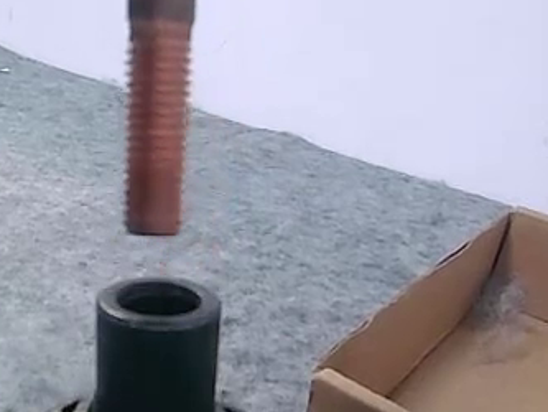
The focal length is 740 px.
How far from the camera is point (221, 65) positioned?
556 millimetres

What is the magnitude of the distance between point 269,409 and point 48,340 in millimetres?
81

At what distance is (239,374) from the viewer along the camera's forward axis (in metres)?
0.253

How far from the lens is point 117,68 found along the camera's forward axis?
0.615m

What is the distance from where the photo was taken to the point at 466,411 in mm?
250

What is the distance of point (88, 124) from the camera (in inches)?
19.85

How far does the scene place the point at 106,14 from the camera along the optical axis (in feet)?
1.991

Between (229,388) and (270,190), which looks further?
(270,190)

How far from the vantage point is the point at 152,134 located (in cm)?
8.6

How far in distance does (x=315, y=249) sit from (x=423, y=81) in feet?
0.545

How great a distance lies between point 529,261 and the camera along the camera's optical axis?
301mm

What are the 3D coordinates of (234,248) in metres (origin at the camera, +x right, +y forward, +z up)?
(-0.018, 0.348, -0.020)

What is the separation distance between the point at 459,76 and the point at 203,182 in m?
0.166

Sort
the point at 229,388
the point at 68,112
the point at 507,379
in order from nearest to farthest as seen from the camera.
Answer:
the point at 229,388, the point at 507,379, the point at 68,112

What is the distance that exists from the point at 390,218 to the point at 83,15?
0.347 m

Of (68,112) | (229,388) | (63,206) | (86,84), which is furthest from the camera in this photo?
(86,84)

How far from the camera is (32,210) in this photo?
35.7 cm

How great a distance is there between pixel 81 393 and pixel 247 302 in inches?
3.59

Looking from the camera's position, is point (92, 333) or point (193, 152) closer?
point (92, 333)

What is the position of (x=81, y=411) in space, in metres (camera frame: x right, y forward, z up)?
(-0.032, 0.119, -0.034)

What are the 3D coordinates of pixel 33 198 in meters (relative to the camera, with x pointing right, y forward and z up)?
(-0.122, 0.371, 0.004)

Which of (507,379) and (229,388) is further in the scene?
(507,379)

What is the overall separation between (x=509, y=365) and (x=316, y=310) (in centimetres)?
7.5
